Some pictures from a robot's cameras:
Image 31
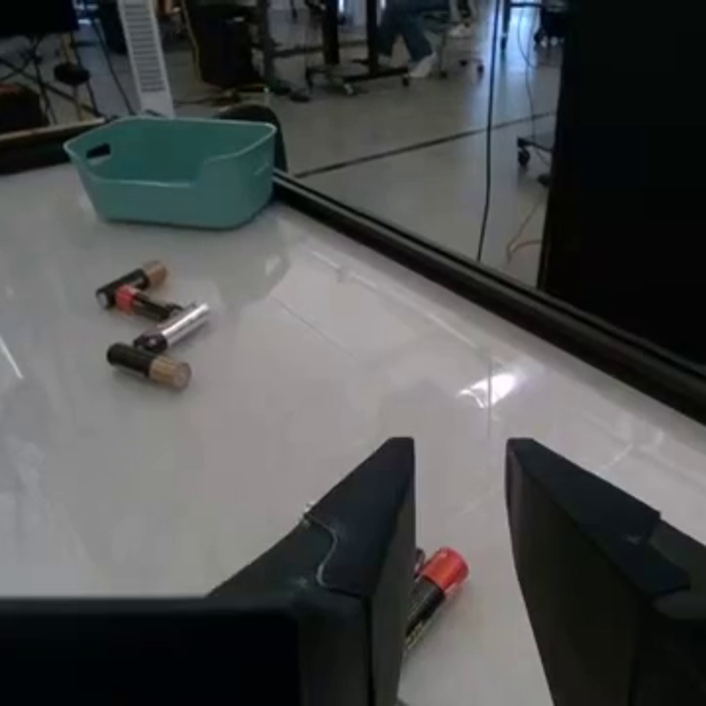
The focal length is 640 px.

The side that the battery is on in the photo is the left.
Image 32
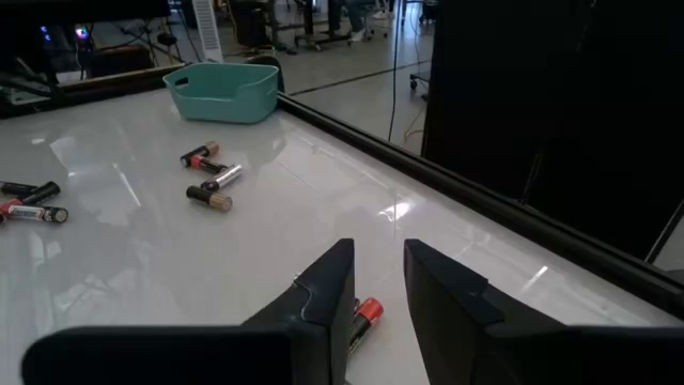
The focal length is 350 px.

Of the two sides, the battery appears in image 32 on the left.
